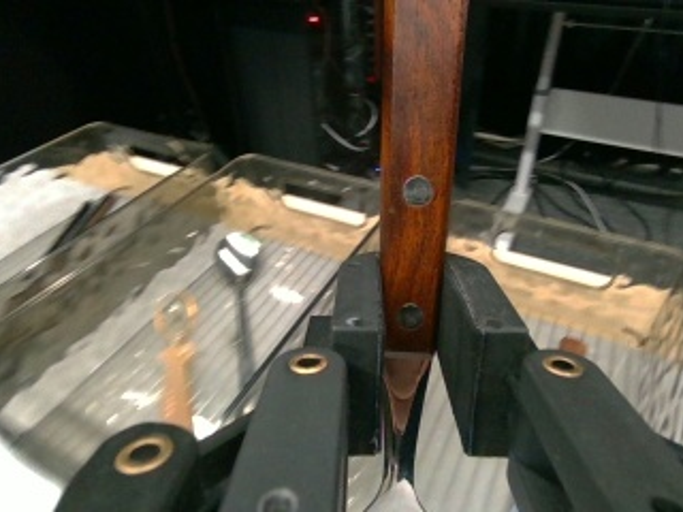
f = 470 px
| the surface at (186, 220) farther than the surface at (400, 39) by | 11 inches. |
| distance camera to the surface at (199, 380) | 12 inches. |
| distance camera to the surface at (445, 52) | 3 inches. |
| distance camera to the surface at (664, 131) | 55 inches. |
